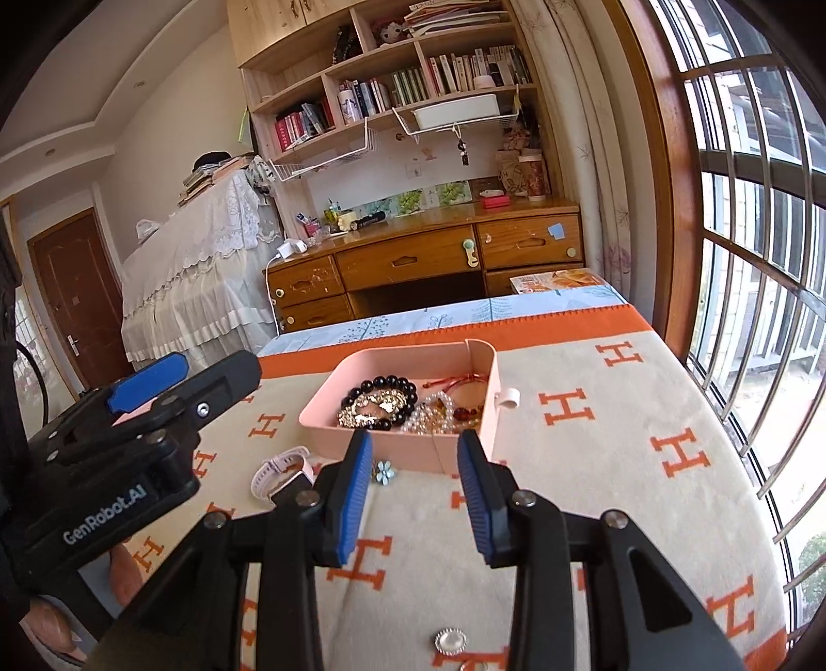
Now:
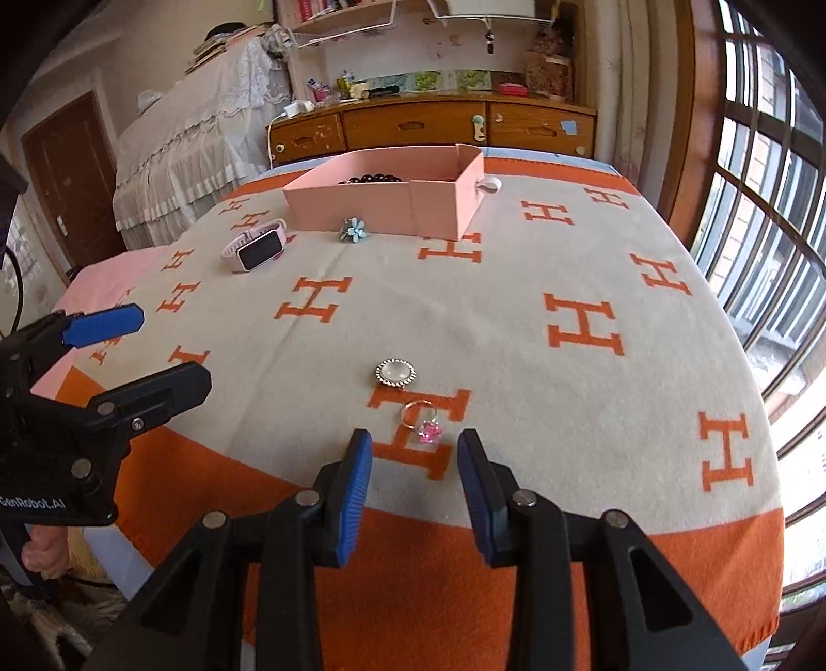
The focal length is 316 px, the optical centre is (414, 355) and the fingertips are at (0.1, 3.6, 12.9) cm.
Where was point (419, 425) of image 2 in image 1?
out of view
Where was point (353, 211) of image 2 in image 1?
[378, 451]
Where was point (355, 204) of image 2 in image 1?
[379, 444]
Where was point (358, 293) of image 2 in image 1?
[402, 557]
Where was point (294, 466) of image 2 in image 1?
out of view
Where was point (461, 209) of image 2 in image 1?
[485, 436]
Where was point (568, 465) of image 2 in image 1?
out of view
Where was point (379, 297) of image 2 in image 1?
[422, 561]
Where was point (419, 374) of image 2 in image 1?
[471, 638]
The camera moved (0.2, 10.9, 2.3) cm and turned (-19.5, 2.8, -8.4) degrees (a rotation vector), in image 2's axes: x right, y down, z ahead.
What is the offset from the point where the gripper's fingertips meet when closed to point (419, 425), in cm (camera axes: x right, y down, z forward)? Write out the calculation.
Same point in image 1: out of view, so can't triangulate
Estimated depth ~ 13.8 cm
Right of the camera = (x - centre x) * depth / focal length = (419 - 414) * 13.8 / 316 = 0.2 cm
Down from the camera = (y - centre y) * depth / focal length = (425 - 355) * 13.8 / 316 = 3.1 cm
Offset = (right, down, depth) - fingertips = (0.2, 3.1, 13.8) - (0.1, 3.6, 12.9) = (0.1, -0.5, 0.9) cm
Is that point where the fingertips would close? maybe
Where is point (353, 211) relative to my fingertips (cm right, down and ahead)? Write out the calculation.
Same point in image 1: (378, 451)
Lens distortion: too large to triangulate
Estimated depth ~ 24.8 cm
Right of the camera ~ -5.2 cm
Down from the camera ~ -12.3 cm
Offset = (right, down, depth) - fingertips = (-5.2, -12.3, 24.8) - (0.1, 3.6, 12.9) = (-5.3, -15.9, 11.9) cm
Is that point where the fingertips would close? no
